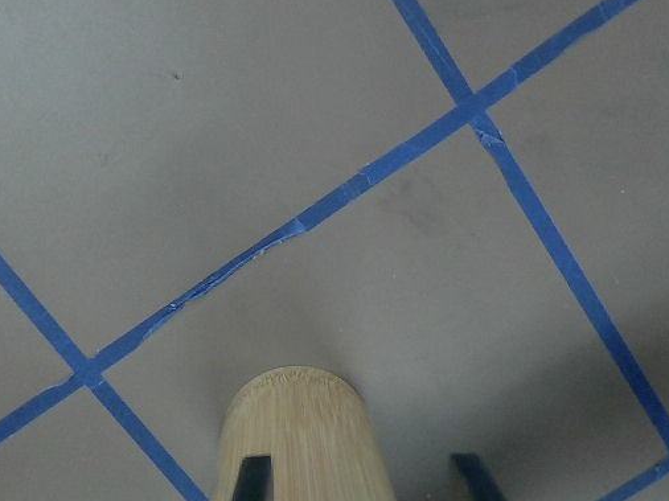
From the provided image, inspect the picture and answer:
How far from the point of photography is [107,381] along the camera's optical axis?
0.316 m

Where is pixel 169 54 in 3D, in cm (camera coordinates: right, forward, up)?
(-7.7, 28.8, 9.2)

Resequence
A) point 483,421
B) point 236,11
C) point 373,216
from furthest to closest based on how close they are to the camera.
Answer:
point 483,421 > point 373,216 > point 236,11

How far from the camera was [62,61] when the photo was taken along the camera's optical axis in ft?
0.934

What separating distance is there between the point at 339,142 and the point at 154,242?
0.343 feet

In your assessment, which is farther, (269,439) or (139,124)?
(139,124)

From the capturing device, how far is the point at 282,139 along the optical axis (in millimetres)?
300

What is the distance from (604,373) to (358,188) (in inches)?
6.72

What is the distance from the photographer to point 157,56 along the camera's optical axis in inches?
11.34

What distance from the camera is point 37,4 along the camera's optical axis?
27.9 centimetres

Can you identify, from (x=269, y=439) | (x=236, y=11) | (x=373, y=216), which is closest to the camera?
(x=269, y=439)

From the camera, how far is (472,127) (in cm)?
30.7

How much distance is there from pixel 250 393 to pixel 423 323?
9.7 centimetres

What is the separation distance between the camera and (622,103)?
311 mm

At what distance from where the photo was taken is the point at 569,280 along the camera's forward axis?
328mm

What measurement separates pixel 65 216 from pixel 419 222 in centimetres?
17.6

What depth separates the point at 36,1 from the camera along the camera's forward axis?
0.279 metres

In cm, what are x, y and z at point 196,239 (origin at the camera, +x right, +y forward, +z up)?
(-6.9, 30.6, 0.5)

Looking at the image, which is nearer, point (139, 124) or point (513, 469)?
point (139, 124)

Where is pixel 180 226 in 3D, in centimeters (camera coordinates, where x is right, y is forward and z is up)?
(-7.7, 30.4, 1.2)

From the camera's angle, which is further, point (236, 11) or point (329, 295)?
point (329, 295)

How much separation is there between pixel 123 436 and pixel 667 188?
1.024 ft

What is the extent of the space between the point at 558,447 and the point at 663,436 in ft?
0.199
